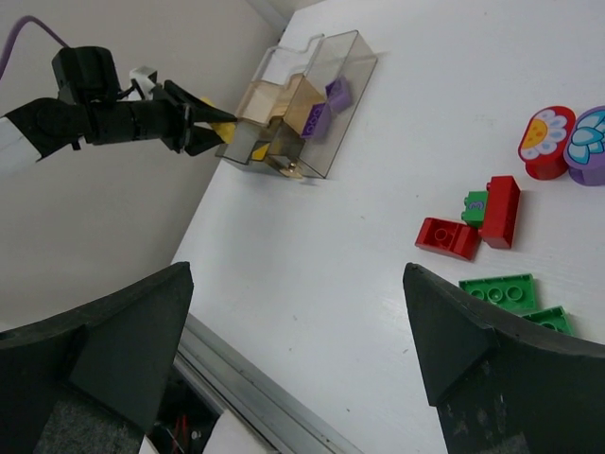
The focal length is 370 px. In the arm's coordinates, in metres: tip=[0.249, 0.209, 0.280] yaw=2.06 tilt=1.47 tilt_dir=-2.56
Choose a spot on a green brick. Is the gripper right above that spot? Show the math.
Green brick: pixel (475, 202)
Where the gripper would land: (501, 371)
Gap right in the picture ≈ 0.025 m (measured in the arm's xy plane; from this camera angle, the point appears left of the landing spot)
Gap up in the picture ≈ 0.147 m
Picture right, in the arm's axes = (cos(yaw), sin(yaw)) = (cos(2.06), sin(2.06)) = (-0.470, 0.883)
Picture up, in the arm's axes = (-sin(yaw), cos(yaw)) = (-0.883, -0.470)
Move = gap right × picture right + gap up × picture up = 0.025 × (-0.470, 0.883) + 0.147 × (-0.883, -0.470) = (-0.142, -0.047) m
New position = tip + move = (0.249, 0.209) + (-0.142, -0.047) = (0.107, 0.162) m
Length of the move = √((-0.142)² + (-0.047)²) = 0.150 m
Lined up (within 0.02 m)? 0.150 ≥ 0.02, so no
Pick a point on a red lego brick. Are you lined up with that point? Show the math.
Red lego brick: pixel (457, 240)
Where the gripper would land: (501, 371)
Gap right in the picture ≈ -0.005 m
Gap up in the picture ≈ 0.121 m
Picture right, in the arm's axes = (cos(yaw), sin(yaw)) = (cos(2.06), sin(2.06)) = (-0.470, 0.883)
Picture up, in the arm's axes = (-sin(yaw), cos(yaw)) = (-0.883, -0.470)
Move = gap right × picture right + gap up × picture up = -0.005 × (-0.470, 0.883) + 0.121 × (-0.883, -0.470) = (-0.104, -0.061) m
New position = tip + move = (0.249, 0.209) + (-0.104, -0.061) = (0.145, 0.148) m
Length of the move = √((-0.104)² + (-0.061)²) = 0.121 m
Lined up (within 0.02 m)? 0.121 ≥ 0.02, so no
